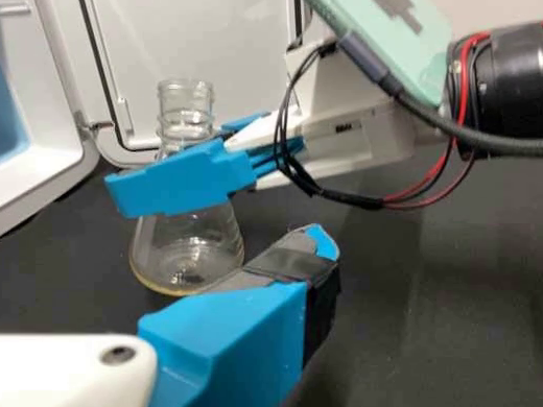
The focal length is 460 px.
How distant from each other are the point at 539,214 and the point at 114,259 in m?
0.357

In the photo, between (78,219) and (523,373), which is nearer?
(523,373)

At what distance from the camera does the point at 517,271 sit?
34.5 cm

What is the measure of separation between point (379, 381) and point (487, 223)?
19.0 centimetres

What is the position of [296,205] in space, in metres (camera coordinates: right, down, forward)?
(0.023, 0.001, 0.447)

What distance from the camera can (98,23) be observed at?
1.498 ft

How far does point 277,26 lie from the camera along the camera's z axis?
46.5 cm

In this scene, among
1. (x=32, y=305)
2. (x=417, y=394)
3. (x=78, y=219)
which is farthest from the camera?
(x=78, y=219)

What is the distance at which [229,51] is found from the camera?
18.78 inches

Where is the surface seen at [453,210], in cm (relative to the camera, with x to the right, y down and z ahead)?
(15.9, 0.6, 41.9)

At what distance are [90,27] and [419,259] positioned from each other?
1.233 ft

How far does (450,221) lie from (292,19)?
0.800 feet

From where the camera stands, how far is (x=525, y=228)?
15.30 inches

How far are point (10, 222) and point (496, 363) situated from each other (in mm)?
425

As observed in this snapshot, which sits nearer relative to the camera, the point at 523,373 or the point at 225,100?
the point at 523,373

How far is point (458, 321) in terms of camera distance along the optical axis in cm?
30.9

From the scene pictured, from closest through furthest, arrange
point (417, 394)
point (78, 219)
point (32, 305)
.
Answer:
point (417, 394)
point (32, 305)
point (78, 219)

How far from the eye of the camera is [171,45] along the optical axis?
1.545ft

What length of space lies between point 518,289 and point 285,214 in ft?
0.629

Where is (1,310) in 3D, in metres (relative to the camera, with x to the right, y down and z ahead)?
(-0.205, 0.081, 0.353)

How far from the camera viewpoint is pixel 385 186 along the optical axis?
46.4 centimetres

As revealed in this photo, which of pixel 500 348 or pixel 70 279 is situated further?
pixel 70 279

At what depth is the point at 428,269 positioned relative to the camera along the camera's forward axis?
35.5 centimetres
